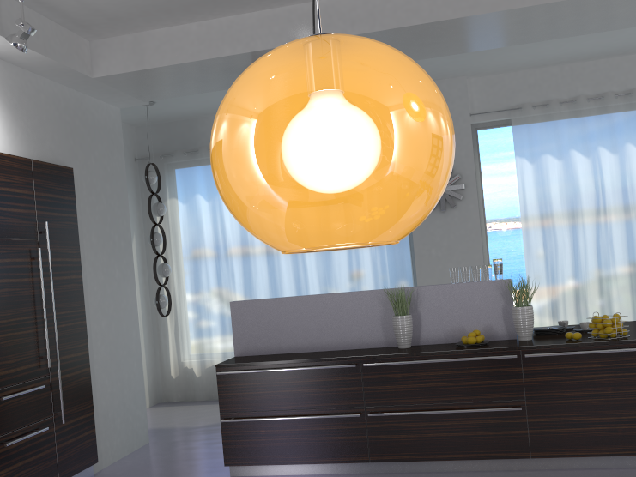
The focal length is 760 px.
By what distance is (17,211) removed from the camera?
17.4 ft

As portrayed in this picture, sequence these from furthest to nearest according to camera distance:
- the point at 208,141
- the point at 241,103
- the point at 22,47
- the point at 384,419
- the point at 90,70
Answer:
the point at 208,141
the point at 90,70
the point at 384,419
the point at 22,47
the point at 241,103

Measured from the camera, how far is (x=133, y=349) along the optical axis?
7.00 meters

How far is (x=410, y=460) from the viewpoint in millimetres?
5344

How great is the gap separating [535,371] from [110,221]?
386 centimetres

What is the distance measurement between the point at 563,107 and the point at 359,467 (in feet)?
16.2

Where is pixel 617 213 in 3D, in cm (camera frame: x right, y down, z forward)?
(321, -27, 833)

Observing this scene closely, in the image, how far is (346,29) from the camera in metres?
5.70

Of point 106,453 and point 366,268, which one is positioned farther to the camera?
point 366,268

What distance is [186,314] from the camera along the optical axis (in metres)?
9.34

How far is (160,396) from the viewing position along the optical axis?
31.0 ft

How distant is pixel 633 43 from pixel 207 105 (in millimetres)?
4594

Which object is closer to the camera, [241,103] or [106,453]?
[241,103]

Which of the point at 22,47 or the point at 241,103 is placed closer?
the point at 241,103

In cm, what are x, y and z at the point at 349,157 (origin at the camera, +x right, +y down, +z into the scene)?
(4, -10, 96)

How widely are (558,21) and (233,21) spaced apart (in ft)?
8.07

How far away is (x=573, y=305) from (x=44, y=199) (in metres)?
5.64

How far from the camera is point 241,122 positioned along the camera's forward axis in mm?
1004

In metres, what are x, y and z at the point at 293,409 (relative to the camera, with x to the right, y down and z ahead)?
(-0.18, 1.25, 5.53)

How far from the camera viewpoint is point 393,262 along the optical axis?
8.81 metres

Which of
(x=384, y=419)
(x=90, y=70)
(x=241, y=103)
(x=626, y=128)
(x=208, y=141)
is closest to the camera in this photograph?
(x=241, y=103)

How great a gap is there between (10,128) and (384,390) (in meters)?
3.28

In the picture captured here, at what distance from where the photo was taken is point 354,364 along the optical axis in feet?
17.8
